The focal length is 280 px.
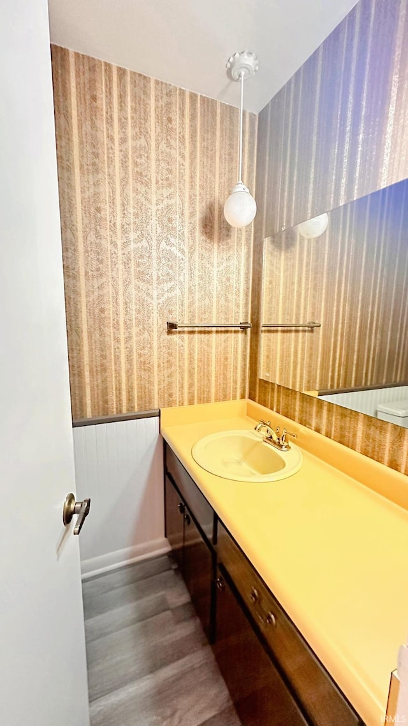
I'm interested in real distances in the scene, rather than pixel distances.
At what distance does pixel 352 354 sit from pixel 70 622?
3.72 feet

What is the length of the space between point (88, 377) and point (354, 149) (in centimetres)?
137

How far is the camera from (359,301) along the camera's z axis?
984 millimetres

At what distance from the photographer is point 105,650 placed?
3.70ft

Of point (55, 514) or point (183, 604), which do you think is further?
point (183, 604)

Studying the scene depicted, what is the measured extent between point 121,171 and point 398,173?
107 centimetres

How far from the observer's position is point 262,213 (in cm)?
146

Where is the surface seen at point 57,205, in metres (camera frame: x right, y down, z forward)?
(-0.32, -0.34, 0.61)

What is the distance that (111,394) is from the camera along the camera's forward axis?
1.37m

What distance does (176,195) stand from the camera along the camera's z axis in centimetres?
134

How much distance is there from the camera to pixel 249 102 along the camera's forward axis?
1.36 meters

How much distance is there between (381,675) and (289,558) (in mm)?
227

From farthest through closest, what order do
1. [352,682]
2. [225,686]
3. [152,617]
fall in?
[152,617] → [225,686] → [352,682]

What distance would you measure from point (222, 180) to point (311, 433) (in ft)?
4.27

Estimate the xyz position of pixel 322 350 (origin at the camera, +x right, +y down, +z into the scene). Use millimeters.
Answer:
(493, -50, 1157)

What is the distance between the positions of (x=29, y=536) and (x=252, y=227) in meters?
1.57

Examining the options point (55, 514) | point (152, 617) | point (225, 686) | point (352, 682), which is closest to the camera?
point (352, 682)

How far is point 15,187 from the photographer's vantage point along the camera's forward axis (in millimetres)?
414

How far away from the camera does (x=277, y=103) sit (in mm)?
1296

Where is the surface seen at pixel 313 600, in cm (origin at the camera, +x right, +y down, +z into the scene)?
(22, 46, 55)

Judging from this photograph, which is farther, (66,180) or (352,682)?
(66,180)

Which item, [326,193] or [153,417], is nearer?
[326,193]

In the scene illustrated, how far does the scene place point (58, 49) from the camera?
3.60 ft
